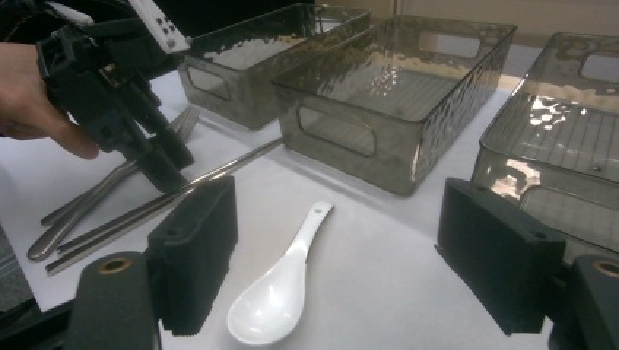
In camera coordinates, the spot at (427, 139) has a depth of 0.244 m.
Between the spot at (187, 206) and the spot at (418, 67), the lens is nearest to the spot at (187, 206).
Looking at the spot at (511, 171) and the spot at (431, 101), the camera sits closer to the spot at (511, 171).
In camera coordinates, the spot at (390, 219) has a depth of 0.259 m.
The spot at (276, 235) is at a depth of 0.257 m.
